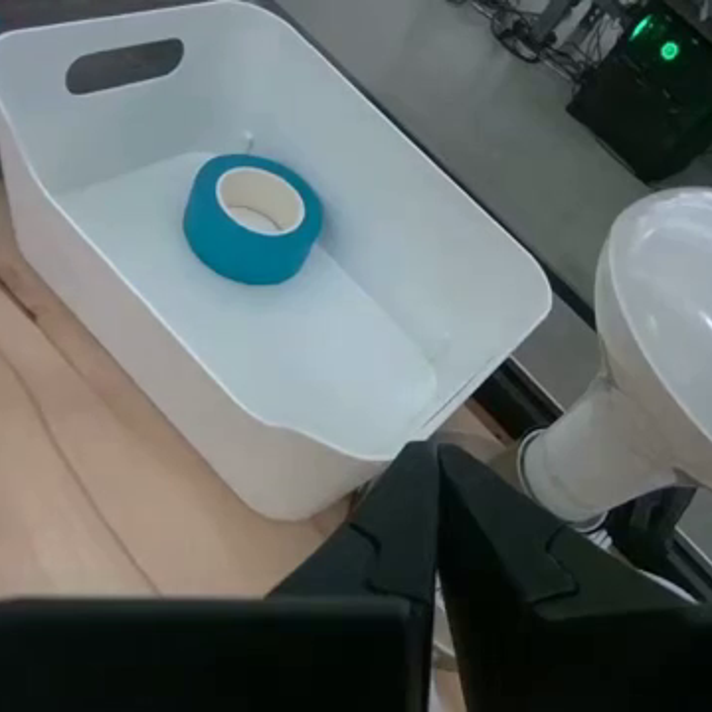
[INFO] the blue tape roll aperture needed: 59 millimetres
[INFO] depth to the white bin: 292 millimetres
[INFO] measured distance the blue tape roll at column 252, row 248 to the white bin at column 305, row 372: 60 millimetres
